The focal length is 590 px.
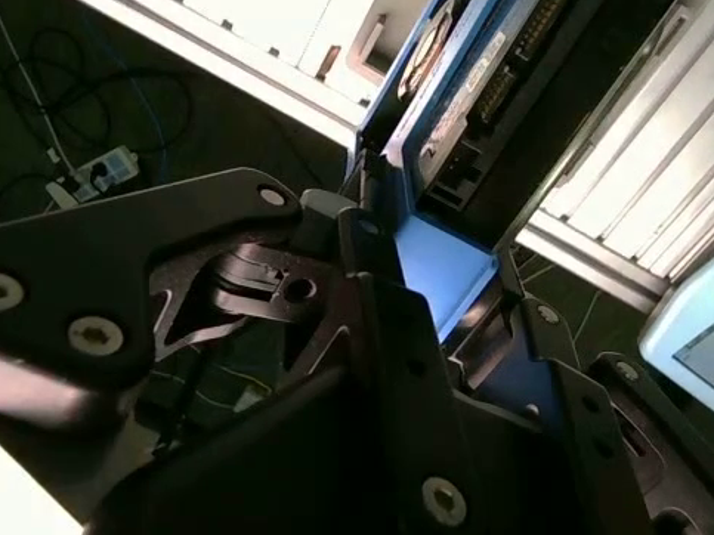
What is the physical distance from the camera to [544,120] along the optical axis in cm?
12.2

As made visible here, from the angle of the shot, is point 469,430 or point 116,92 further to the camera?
point 116,92

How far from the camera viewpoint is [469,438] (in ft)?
0.28

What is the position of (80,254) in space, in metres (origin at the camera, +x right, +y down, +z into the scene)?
(-0.036, -0.002, 0.077)

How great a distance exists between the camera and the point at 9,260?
7.2 centimetres

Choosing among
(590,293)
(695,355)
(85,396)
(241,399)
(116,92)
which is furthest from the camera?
(241,399)

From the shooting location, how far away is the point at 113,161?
136.8cm

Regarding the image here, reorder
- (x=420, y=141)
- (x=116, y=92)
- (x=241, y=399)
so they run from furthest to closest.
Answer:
1. (x=241, y=399)
2. (x=116, y=92)
3. (x=420, y=141)

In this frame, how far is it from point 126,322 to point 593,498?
6.3 centimetres

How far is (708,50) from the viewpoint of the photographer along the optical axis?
1.387ft

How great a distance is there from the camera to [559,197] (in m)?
0.49

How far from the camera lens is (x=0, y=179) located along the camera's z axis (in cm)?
142.5

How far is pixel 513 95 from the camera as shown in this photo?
0.12 meters

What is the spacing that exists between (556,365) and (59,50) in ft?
4.72

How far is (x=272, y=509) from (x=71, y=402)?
0.03 m

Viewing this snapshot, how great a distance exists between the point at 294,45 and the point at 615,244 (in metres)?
0.32

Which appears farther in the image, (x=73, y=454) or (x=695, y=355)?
(x=695, y=355)

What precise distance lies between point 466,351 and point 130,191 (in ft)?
4.59

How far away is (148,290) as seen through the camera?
0.08 metres

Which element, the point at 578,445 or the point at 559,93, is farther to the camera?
the point at 559,93

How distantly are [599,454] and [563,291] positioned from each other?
1524 millimetres

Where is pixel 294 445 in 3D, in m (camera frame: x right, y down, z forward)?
(-0.007, 0.022, 0.072)

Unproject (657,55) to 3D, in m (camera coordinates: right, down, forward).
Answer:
(0.216, -0.153, 0.406)
